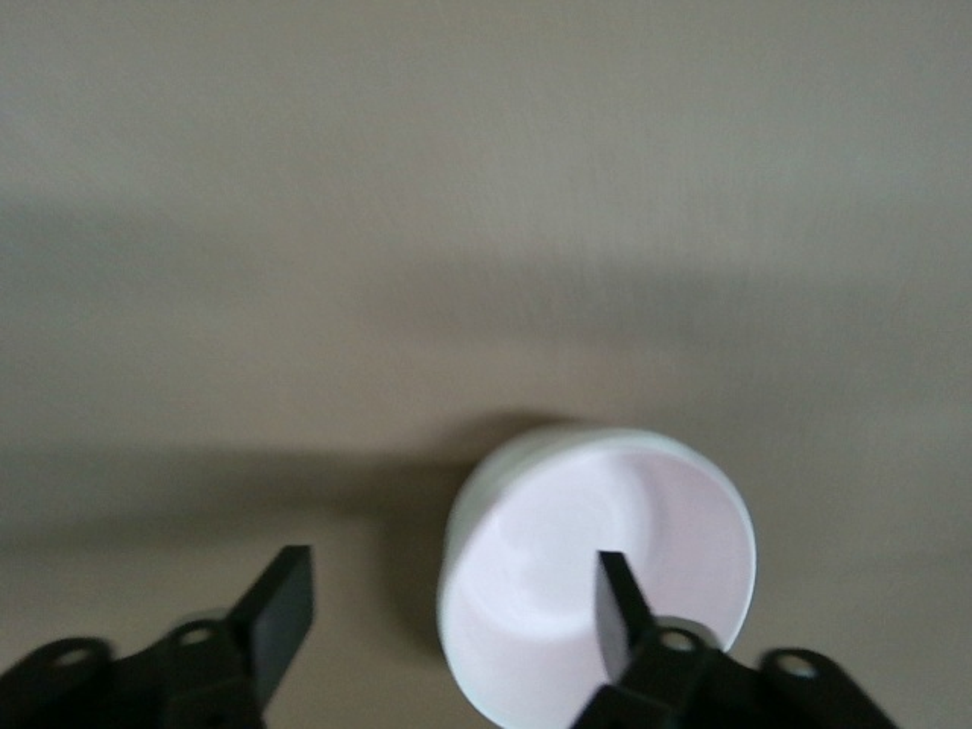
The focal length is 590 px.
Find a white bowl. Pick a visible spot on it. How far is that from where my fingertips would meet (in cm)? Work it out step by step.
Where the fingertips would meet: pixel (453, 593), depth ≈ 16.4 cm
White bowl: pixel (562, 494), depth ≈ 23.6 cm
Forward = object depth - fingertip depth = 23.6 - 16.4 = 7.2 cm
Right of the fingertips ≈ 3.9 cm
Down from the fingertips ≈ -1.3 cm
Total distance = sqrt(forward^2 + right^2 + down^2) = sqrt(7.2^2 + 3.9^2 + (-1.3)^2) = 8.3 cm
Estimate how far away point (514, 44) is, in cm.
20.5
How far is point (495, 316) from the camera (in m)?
0.224
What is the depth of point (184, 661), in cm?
10.4
